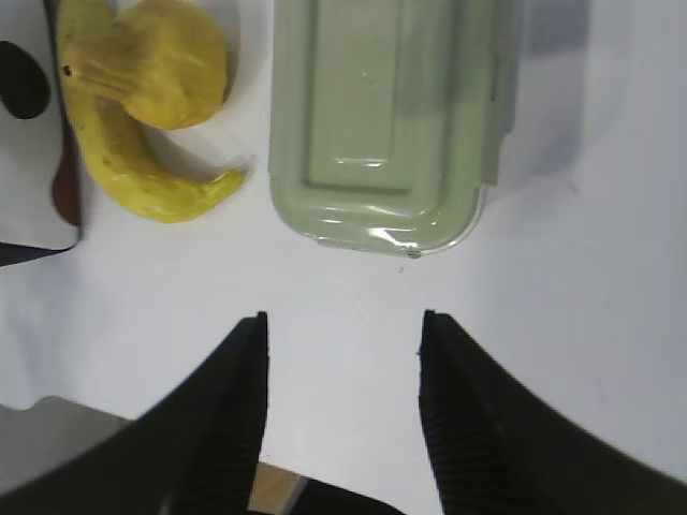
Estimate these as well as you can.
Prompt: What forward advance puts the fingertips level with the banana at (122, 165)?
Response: 0.224 m

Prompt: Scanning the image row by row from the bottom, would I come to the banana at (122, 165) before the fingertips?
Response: no

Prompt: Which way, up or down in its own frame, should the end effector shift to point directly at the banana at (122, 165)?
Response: down

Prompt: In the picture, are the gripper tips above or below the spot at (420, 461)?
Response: above

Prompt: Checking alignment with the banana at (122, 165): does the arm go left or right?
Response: left

